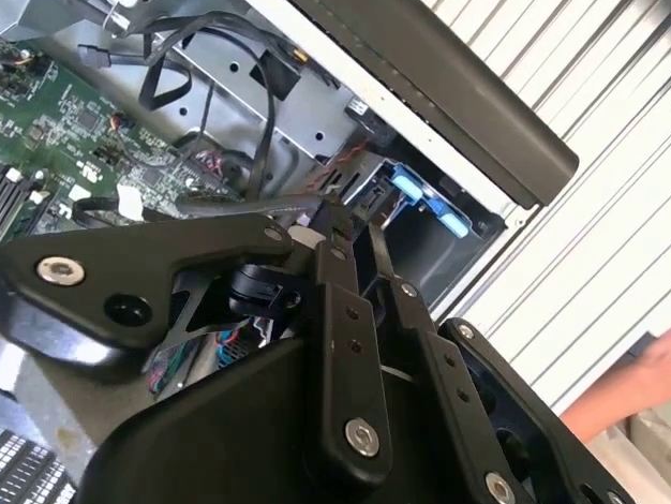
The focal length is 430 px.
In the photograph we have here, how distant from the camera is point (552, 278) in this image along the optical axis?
1.337 feet

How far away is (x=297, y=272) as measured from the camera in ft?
0.361

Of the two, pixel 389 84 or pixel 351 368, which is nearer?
pixel 351 368

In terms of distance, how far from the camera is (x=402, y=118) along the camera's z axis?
18.7cm

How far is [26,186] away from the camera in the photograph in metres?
0.301

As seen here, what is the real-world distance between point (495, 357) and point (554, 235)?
1.090 ft

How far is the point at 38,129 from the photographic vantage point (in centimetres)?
30.6

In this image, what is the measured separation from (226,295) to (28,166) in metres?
0.299

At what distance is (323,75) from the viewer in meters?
0.241

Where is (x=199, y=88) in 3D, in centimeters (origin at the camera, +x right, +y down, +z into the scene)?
(-10.3, -12.4, 32.1)

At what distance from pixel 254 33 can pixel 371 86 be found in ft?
0.276

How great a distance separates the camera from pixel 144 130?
0.316 meters

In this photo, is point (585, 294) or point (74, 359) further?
point (585, 294)

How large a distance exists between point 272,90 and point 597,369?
1.416 feet

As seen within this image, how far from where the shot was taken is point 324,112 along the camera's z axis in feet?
0.818

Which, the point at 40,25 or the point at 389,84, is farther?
the point at 40,25

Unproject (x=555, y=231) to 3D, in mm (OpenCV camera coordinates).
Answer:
(206, -20, 395)

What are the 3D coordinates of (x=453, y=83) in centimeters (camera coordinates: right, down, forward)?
(5.2, -7.4, 18.4)

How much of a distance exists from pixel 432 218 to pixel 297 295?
0.669ft

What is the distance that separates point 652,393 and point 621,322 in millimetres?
218

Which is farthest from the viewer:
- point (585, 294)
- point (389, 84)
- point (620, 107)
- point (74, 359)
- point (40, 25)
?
point (585, 294)

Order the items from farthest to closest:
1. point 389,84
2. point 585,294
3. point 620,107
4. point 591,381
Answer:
1. point 591,381
2. point 585,294
3. point 620,107
4. point 389,84

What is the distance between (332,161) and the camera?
0.850 ft
